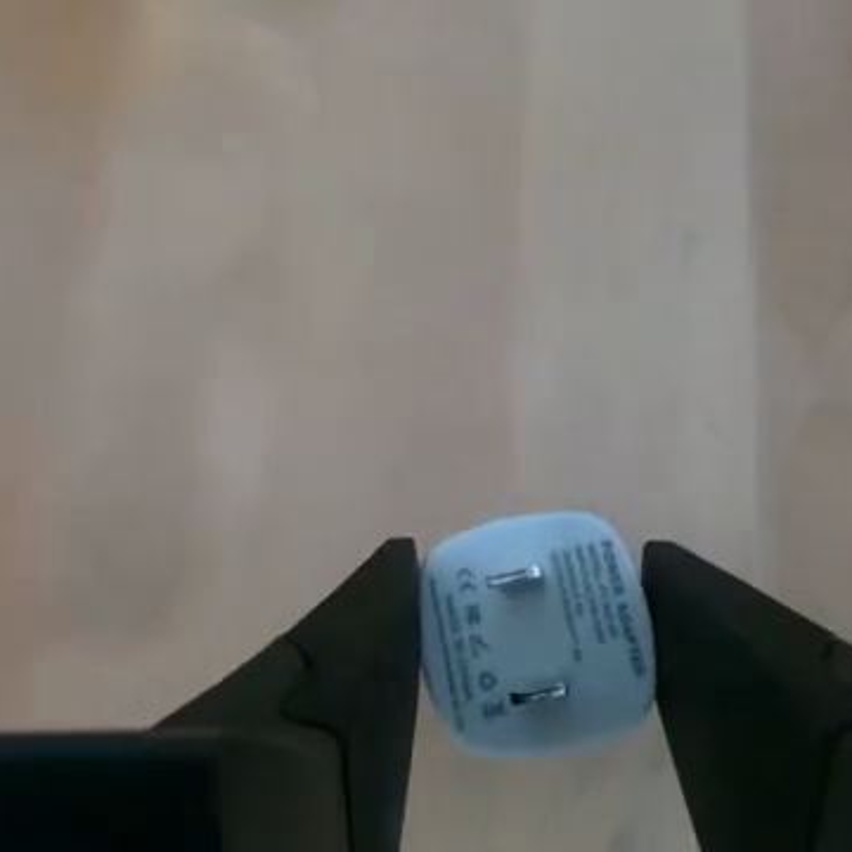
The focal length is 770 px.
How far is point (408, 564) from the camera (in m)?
0.097
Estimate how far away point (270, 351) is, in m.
0.156
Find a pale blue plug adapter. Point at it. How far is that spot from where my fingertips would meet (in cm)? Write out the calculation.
Where the fingertips would meet: at (527, 567), depth ≈ 11.0 cm
Pale blue plug adapter: at (536, 637), depth ≈ 9.2 cm
Ahead = object depth - fingertip depth = 9.2 - 11.0 = -1.8 cm
Right of the fingertips ≈ -0.1 cm
Down from the fingertips ≈ 0.5 cm
Straight-line distance = √(ahead² + right² + down²) = √((-1.8)² + (-0.1)² + 0.5²) = 1.9 cm
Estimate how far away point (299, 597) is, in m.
0.143
